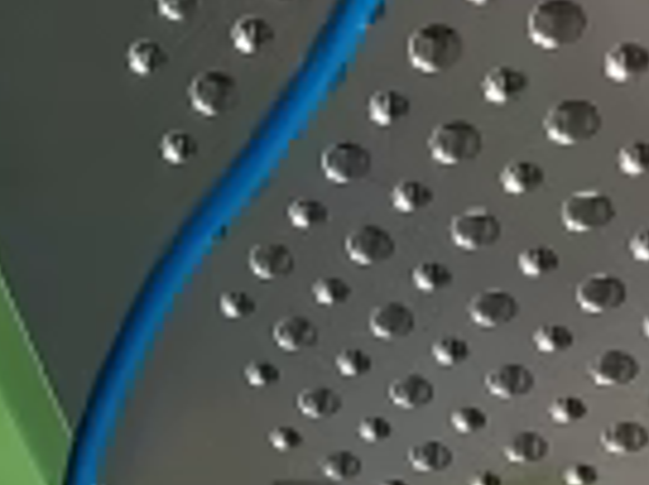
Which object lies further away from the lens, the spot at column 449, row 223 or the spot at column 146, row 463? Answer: The spot at column 146, row 463
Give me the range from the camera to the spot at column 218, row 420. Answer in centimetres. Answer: 32.8 centimeters
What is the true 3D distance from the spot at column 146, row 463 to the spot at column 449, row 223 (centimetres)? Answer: 9.9 centimeters
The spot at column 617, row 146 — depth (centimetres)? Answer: 27.6 centimeters
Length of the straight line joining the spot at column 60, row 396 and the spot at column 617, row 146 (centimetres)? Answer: 13.4 centimeters
